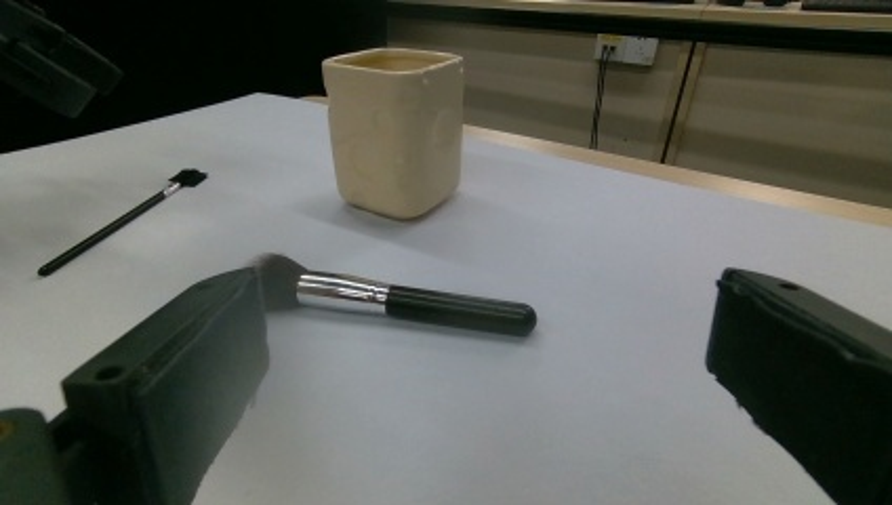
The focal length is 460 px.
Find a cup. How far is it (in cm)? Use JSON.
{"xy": [394, 89], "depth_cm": 29.1}
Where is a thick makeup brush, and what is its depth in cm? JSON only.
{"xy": [447, 310], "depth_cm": 24.5}
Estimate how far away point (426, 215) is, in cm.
35.7
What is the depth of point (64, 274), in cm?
28.9
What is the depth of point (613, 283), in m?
0.285
